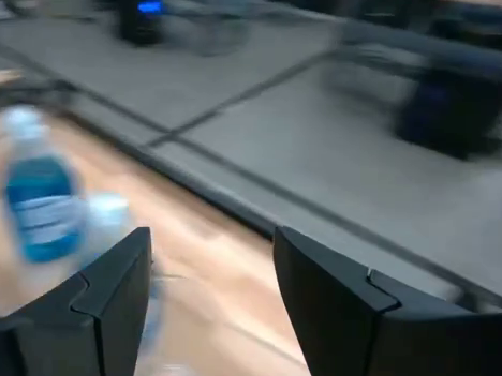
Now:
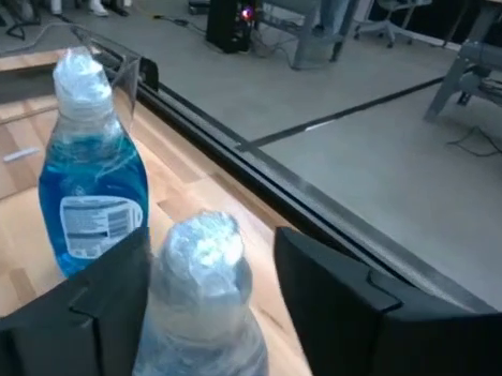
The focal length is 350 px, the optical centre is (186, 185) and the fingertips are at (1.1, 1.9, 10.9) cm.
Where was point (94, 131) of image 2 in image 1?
[38, 153]
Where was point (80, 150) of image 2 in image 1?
[29, 167]
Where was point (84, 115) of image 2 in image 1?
[29, 145]
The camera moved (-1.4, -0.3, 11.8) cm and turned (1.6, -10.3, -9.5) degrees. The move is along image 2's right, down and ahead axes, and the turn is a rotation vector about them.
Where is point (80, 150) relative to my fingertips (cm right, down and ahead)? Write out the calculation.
Match in image 1: (29, 167)
Lens distortion: small, but the parallax is too slight for a reliable depth
Depth ≈ 20.3 cm
Right of the camera = (x - centre x) * depth / focal length = (80 - 186) * 20.3 / 350 = -6.1 cm
Down from the camera = (y - centre y) * depth / focal length = (150 - 185) * 20.3 / 350 = -2.0 cm
From the fingertips = (right, down, depth) - fingertips = (-6.1, -2.0, 20.3) - (1.1, 1.9, 10.9) = (-7.2, -3.9, 9.4) cm
Between the fingers? no
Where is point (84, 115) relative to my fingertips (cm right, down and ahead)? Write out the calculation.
Match in image 1: (29, 145)
Lens distortion: small
Without the rotation = (29, 145) rotated by (-1.6, 10.3, 9.5) degrees = (107, 138)
Parallax in x = 107 - 84 = 23 px
Pixels from centre = 107 - 186 = -79 px
Depth = (focal length * move right - pixels from centre * move ahead) / parallax = (350 * (-1.4) - (-79) * 11.8) / 23 = (-490 - (-932.2)) / 23 = 442.2 / 23 = 19.2 cm
Right of the camera = (x - centre x) * depth / focal length = (84 - 186) * 19.2 / 350 = -5.6 cm
Down from the camera = (y - centre y) * depth / focal length = (115 - 185) * 19.2 / 350 = -3.8 cm
From the fingertips = (right, down, depth) - fingertips = (-5.6, -3.8, 19.2) - (1.1, 1.9, 10.9) = (-6.7, -5.7, 8.3) cm
Between the fingers? no
